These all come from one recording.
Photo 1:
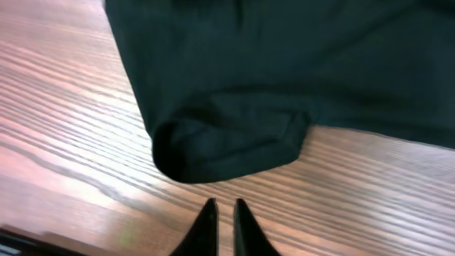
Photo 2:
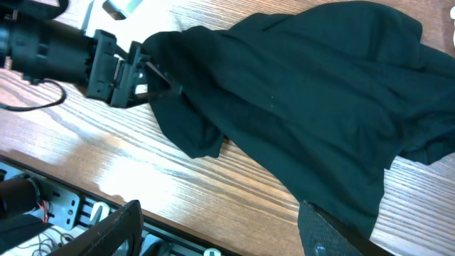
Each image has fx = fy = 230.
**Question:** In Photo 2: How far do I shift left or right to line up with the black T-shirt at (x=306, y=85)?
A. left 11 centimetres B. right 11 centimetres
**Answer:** B

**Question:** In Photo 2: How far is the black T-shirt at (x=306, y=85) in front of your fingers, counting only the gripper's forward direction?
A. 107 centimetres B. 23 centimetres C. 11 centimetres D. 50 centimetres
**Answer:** B

